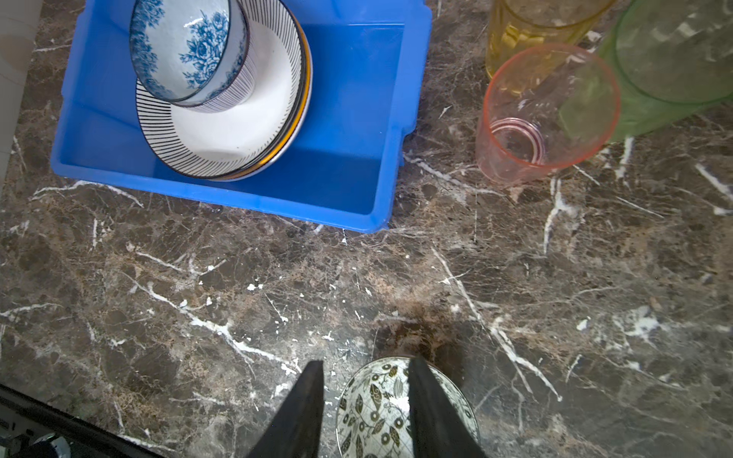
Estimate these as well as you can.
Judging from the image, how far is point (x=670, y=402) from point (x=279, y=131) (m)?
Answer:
0.417 metres
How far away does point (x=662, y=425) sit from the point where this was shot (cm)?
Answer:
22.1 centimetres
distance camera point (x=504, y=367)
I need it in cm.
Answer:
25.1 centimetres
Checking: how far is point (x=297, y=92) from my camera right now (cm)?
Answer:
24.9 centimetres
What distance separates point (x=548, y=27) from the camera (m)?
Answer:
0.181 metres
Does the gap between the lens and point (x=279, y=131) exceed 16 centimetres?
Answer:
yes
